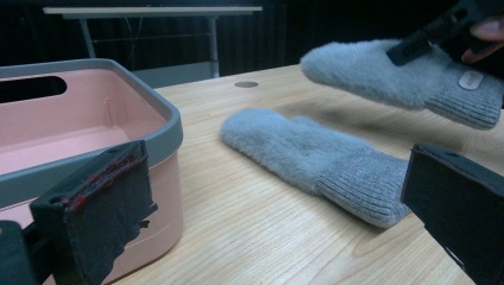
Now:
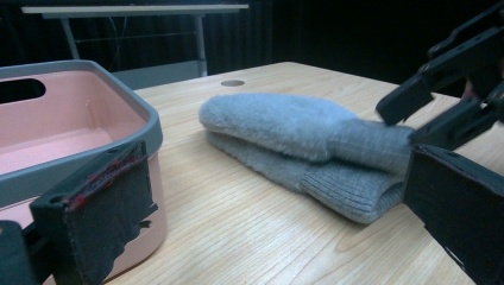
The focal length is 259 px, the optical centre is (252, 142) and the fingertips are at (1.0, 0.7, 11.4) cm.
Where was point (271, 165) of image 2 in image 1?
[287, 166]
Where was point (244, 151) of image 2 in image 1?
[260, 151]
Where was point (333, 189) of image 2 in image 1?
[350, 191]
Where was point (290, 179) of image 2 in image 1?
[306, 181]
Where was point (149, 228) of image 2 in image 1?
[160, 226]
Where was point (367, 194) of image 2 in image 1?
[386, 196]
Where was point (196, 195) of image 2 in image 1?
[212, 194]
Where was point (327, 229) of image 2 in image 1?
[344, 233]
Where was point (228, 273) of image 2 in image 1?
[244, 273]
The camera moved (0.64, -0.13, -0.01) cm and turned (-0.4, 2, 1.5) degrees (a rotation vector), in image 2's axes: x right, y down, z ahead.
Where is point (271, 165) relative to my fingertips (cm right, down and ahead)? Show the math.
Same point in image 1: (287, 166)
Lens distortion: small
With the camera's turn undone = (287, 166) rotated by (0.4, -2, -1.5) degrees = (278, 163)
Disparity in x = 278 − 271 = 7 px, too small to triangulate
Depth ≈ 24.3 cm
Right of the camera = (x − centre x) × depth ÷ focal length = (271 − 252) × 24.3 ÷ 259 = 1.8 cm
Down from the camera = (y − centre y) × depth ÷ focal length = (165 − 142) × 24.3 ÷ 259 = 2.2 cm
From the fingertips = (right, down, depth) − fingertips = (1.8, 2.2, 24.3) − (1.0, 0.7, 11.4) = (0.8, 1.5, 12.9) cm
Between the fingers? no
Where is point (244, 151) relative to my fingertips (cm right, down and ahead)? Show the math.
Same point in image 1: (260, 151)
Lens distortion: small
With the camera's turn undone = (260, 151) rotated by (0.4, -2, -1.5) degrees = (251, 149)
Disparity in x = 251 − 244 = 7 px, too small to triangulate
Depth ≈ 26.8 cm
Right of the camera = (x − centre x) × depth ÷ focal length = (244 − 252) × 26.8 ÷ 259 = -0.8 cm
Down from the camera = (y − centre y) × depth ÷ focal length = (151 − 142) × 26.8 ÷ 259 = 0.9 cm
From the fingertips = (right, down, depth) − fingertips = (-0.8, 0.9, 26.8) − (1.0, 0.7, 11.4) = (-1.8, 0.2, 15.4) cm
Between the fingers? no
